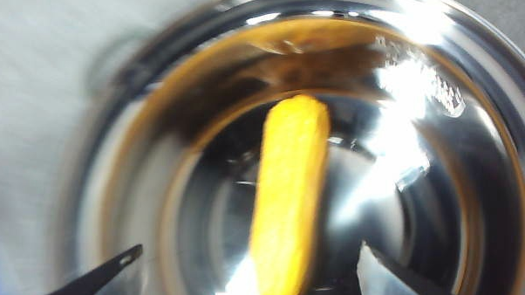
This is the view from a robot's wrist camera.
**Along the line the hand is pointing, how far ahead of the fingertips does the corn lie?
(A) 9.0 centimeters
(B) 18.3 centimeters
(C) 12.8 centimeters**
(A) 9.0 centimeters

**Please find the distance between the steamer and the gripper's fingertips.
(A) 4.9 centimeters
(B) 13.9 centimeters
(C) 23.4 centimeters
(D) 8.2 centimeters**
(B) 13.9 centimeters

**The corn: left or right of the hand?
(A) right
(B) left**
(A) right

